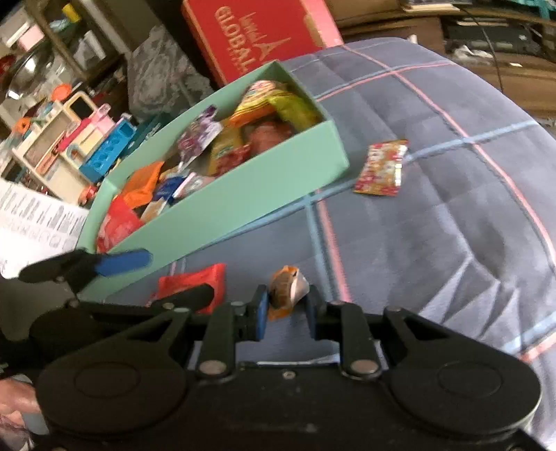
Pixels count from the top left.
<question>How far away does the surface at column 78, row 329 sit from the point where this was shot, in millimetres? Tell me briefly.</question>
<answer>95 millimeters or so.</answer>
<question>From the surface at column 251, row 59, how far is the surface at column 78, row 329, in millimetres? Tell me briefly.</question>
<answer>Roughly 651 millimeters in a straight line.</answer>
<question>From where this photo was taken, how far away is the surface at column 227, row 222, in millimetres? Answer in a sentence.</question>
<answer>I'd say 230 millimeters.</answer>
